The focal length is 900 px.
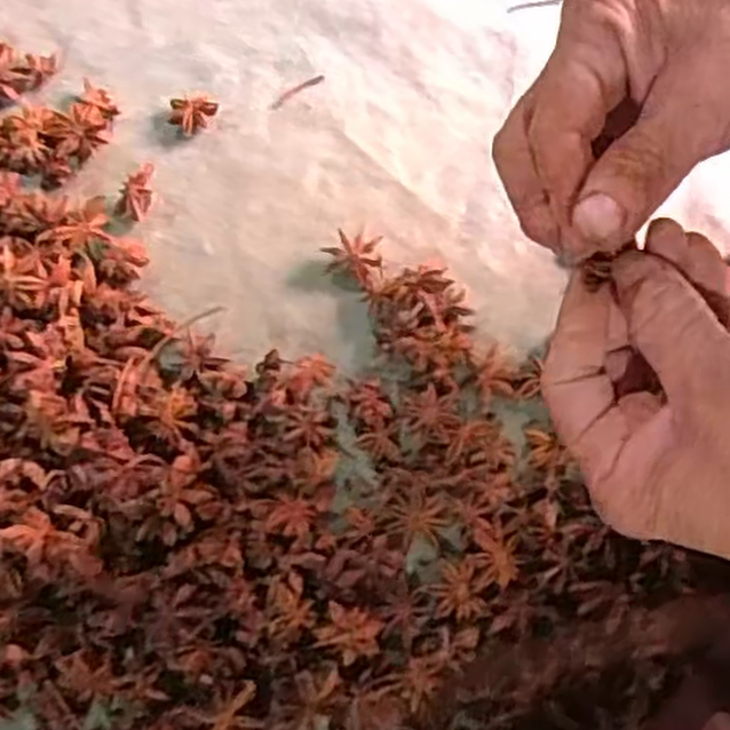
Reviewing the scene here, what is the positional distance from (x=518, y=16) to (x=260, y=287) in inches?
8.02

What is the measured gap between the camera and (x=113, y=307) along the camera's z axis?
1.369 ft

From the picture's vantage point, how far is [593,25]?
0.26 meters

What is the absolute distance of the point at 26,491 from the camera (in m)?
0.38

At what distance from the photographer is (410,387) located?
1.344 ft

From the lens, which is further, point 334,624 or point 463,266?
point 463,266

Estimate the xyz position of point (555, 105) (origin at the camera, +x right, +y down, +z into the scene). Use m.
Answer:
(0.058, -0.079, 0.268)

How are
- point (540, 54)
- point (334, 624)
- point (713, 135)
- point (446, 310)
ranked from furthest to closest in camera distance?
point (540, 54) > point (446, 310) > point (334, 624) > point (713, 135)

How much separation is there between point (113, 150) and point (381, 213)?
14.0cm

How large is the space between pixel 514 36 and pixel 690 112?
23.7 centimetres

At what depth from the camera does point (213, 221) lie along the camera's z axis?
0.45 m

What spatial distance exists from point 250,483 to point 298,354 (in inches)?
2.65

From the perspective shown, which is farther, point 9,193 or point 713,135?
point 9,193

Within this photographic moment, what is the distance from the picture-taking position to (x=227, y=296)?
1.415 feet

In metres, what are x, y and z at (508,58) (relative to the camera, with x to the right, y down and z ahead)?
(0.075, -0.161, 0.460)

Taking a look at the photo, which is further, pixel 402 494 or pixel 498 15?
pixel 498 15

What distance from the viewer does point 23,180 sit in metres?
0.45

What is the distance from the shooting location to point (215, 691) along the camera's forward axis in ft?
1.18

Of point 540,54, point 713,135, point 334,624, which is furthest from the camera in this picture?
point 540,54

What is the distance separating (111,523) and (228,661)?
0.07m

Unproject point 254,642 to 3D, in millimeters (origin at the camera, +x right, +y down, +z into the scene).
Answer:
(-43, 110, 366)

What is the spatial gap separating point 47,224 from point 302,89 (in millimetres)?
143

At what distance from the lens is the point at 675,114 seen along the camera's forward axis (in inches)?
9.92
